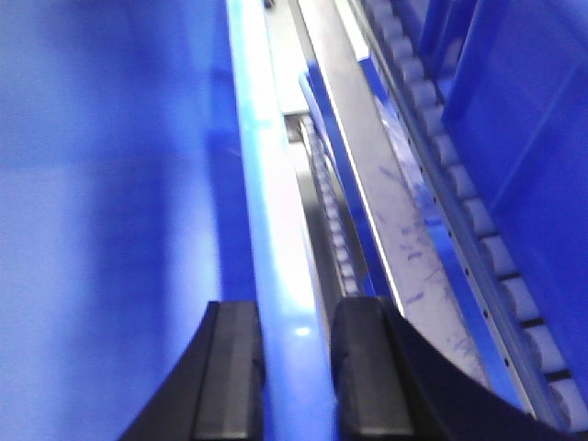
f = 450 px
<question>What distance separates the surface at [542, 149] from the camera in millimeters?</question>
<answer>282</answer>
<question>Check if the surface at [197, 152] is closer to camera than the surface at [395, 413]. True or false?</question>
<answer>false</answer>
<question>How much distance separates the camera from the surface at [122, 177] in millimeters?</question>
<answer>350</answer>
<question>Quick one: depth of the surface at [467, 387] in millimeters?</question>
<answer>76</answer>
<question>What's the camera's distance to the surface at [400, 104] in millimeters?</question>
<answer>425</answer>
